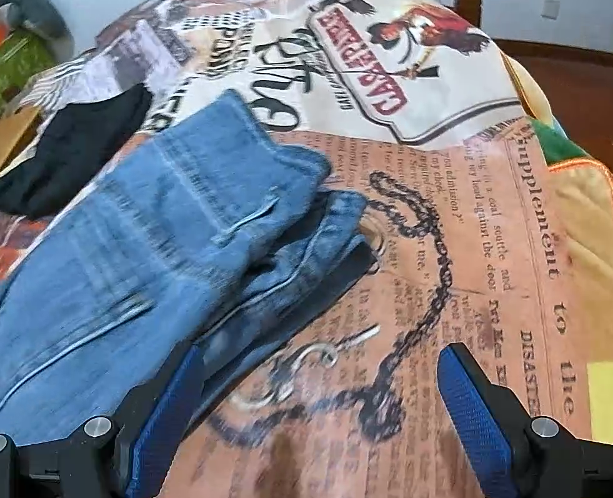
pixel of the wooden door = wooden door not found
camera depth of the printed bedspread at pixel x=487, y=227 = 28.1 cm
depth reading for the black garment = 45.8 cm
